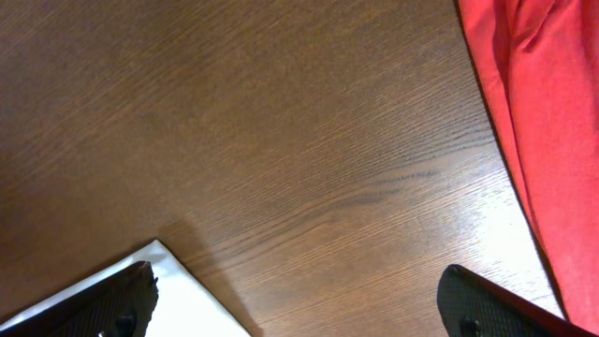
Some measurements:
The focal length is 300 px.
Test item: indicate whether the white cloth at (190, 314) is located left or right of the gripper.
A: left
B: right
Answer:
A
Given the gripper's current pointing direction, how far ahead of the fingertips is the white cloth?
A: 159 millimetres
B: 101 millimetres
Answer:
A
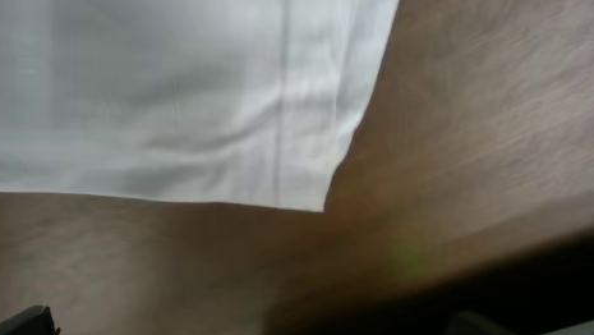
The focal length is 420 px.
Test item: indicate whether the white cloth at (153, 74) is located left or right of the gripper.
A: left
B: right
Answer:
A
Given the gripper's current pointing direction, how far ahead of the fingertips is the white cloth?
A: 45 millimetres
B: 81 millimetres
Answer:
B
